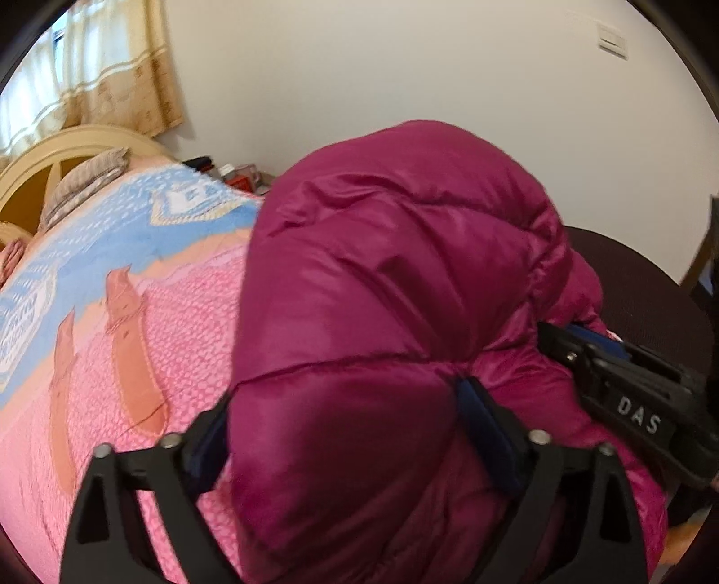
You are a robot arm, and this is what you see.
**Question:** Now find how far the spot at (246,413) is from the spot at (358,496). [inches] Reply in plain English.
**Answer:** Between the spot at (358,496) and the spot at (246,413), the distance is 1.7 inches.

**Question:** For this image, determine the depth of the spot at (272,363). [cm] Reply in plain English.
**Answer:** The z-distance from the camera to the spot at (272,363) is 7.8 centimetres.

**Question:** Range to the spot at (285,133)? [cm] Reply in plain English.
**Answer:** Relative to the camera, the spot at (285,133) sits at a depth of 130.6 centimetres.

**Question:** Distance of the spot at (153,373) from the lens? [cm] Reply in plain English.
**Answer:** The camera sees the spot at (153,373) at a depth of 15.5 centimetres.

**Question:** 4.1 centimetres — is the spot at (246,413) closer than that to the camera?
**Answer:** No

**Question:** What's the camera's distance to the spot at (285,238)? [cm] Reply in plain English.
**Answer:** The range from the camera to the spot at (285,238) is 9.8 centimetres.

